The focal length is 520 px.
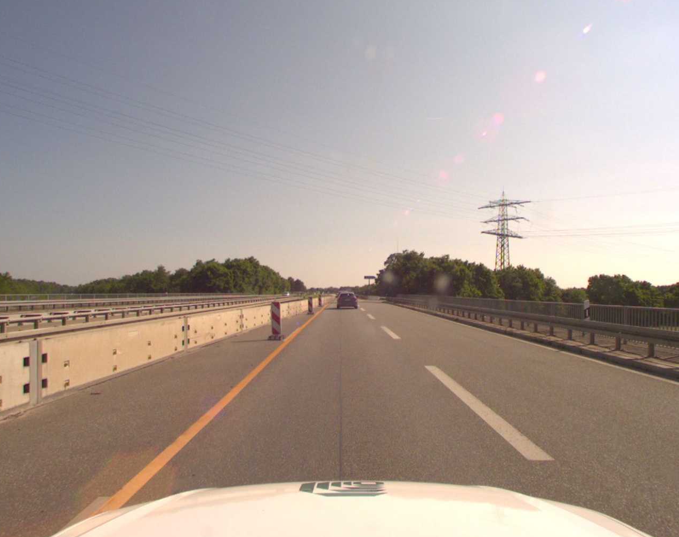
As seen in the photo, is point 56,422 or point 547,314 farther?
point 547,314

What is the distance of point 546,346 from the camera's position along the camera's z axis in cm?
1383

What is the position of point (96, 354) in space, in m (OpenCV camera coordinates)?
(-4.02, 1.40, 8.48)

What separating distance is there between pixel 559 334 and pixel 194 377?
12.4 m

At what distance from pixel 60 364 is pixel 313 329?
13188 mm

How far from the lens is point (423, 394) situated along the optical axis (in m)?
7.42

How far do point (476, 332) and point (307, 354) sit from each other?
28.9ft

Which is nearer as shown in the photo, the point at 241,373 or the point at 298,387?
the point at 298,387

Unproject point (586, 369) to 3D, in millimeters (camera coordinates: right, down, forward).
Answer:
(4748, 1919, 9932)

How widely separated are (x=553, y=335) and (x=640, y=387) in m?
9.38

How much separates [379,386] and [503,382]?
2136 mm

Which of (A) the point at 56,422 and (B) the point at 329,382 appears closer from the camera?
(A) the point at 56,422

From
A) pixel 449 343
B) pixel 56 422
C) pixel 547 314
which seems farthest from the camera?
pixel 547 314

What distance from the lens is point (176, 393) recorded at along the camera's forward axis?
25.1 ft

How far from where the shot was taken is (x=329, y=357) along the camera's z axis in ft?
39.0

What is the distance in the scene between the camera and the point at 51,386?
713 centimetres

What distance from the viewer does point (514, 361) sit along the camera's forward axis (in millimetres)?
11113

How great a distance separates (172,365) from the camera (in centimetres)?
1055

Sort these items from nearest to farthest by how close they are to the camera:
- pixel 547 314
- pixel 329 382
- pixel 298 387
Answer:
1. pixel 298 387
2. pixel 329 382
3. pixel 547 314

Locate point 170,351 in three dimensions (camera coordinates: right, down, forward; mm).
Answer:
(-3857, 1876, 11701)

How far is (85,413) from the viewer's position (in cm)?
641

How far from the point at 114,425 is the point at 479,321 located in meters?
20.9

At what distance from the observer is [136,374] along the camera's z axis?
9.33 m
